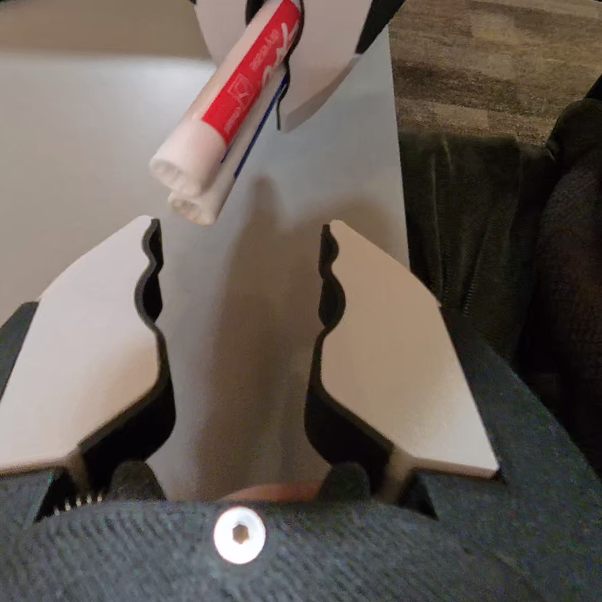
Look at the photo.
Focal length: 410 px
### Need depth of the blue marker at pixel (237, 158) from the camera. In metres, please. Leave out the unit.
0.140

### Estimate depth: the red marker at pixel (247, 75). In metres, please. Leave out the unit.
0.129

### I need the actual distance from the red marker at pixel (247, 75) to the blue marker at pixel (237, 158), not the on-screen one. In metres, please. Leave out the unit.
0.027

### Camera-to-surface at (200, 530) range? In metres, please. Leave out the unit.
0.053

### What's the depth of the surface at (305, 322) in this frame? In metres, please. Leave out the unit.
0.206

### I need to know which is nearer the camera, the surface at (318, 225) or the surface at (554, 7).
surface at (318, 225)

